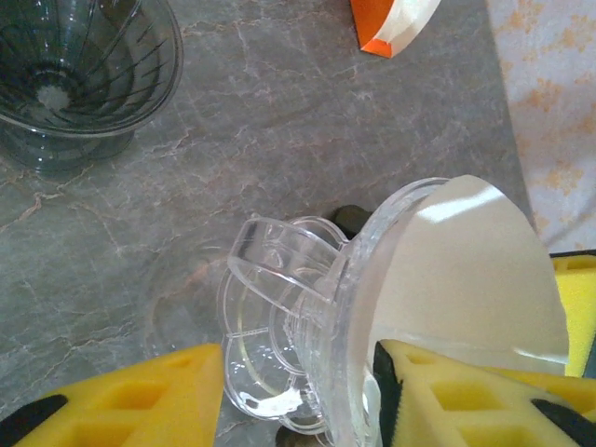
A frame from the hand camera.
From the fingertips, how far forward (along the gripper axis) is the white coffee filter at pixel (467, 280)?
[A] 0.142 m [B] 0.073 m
B
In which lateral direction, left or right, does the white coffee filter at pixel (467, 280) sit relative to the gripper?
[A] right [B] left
A
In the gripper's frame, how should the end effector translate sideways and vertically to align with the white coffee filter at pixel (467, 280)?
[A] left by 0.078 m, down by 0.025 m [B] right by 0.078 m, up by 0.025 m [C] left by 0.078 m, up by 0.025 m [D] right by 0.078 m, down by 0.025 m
D
